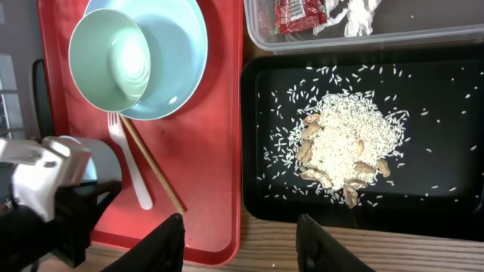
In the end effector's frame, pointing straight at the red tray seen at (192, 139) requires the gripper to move down.
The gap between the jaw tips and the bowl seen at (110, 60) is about 34 cm.
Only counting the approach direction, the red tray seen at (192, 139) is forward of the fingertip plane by 23 cm.
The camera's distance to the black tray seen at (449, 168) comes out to 27 cm.
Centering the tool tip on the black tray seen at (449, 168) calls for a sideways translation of 23 cm to the right.
